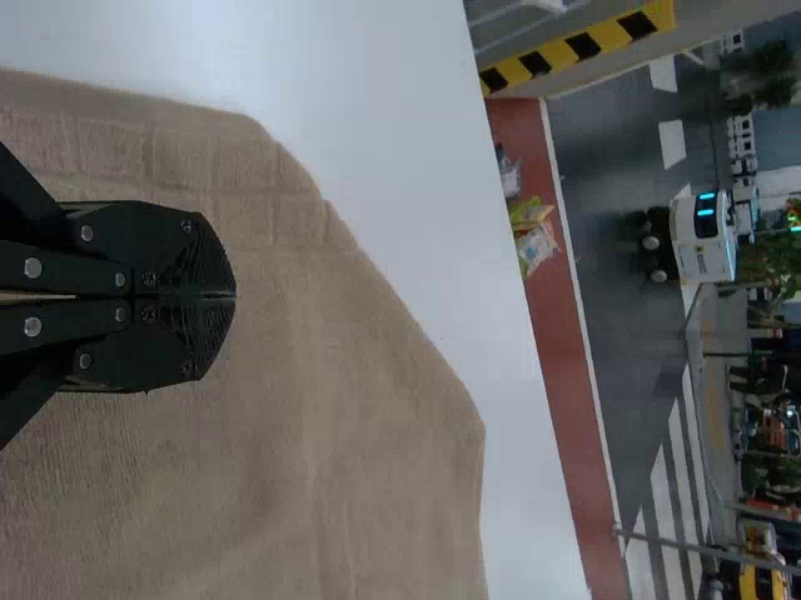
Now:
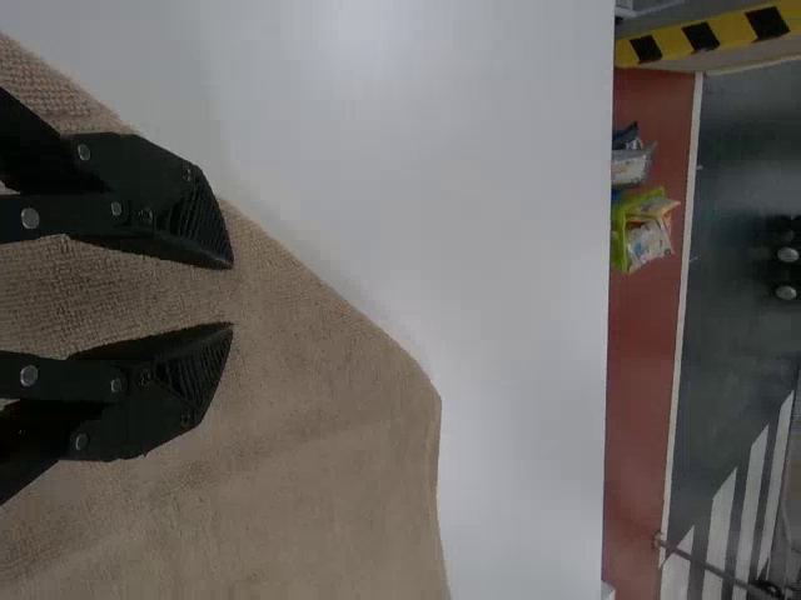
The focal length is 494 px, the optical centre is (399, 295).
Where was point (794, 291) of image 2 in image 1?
[664, 274]
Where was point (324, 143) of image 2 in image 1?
[221, 90]
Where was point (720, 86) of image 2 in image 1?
[560, 108]
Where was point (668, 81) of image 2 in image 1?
[519, 107]
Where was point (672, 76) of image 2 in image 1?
[521, 103]
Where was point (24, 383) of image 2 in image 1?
on the gripper
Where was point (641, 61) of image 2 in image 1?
[492, 91]
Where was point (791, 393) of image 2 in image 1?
[686, 366]
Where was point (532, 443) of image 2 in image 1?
[486, 402]
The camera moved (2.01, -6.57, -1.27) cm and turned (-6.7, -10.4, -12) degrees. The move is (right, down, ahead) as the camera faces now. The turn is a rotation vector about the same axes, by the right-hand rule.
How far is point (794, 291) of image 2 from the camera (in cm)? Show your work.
In image 1: (664, 274)
Lens distortion: small
With the camera's turn undone = (664, 274) rotated by (6.7, 10.4, 12) degrees = (800, 283)
Shift in y = 283 − 291 = -8 px, too small to triangulate
Depth ≈ 400.4 cm
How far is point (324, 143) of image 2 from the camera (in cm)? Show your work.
In image 1: (221, 90)
Lens distortion: small
With the camera's turn undone = (221, 90) rotated by (6.7, 10.4, 12) degrees = (362, 4)
Shift in y = 4 − 143 = -139 px
Pixels from centre = 4 − 295 = -291 px
Depth = (focal length × move down − pixels from centre × move ahead) / shift = (494 × (-6.57) − (-291) × (-1.27)) / (-139) = (-3245.58 − 369.57) / (-139) = -3615.15 / (-139) = 26.0 cm
